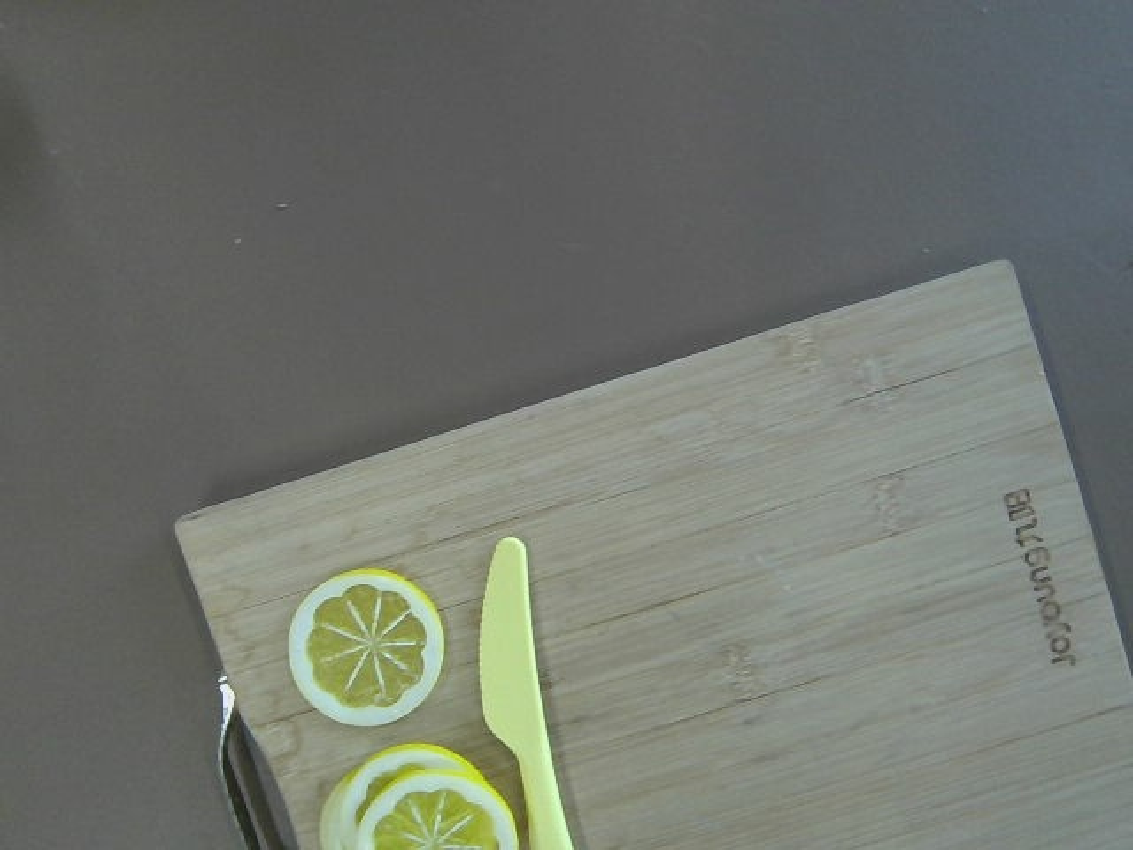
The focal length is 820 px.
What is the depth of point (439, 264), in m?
0.32
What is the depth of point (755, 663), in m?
0.31
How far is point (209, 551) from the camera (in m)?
0.31
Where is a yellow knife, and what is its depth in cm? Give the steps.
Location: (508, 695)
Edge pixels: (481, 702), (539, 693)
Apparent span = sqrt((539 - 481)^2 + (702 - 693)^2) = 59 px
Physical span ≈ 2.2 cm
Distance from the camera = focal length * physical span / apparent span = 820 * 2.2 / 59 = 30.6 cm
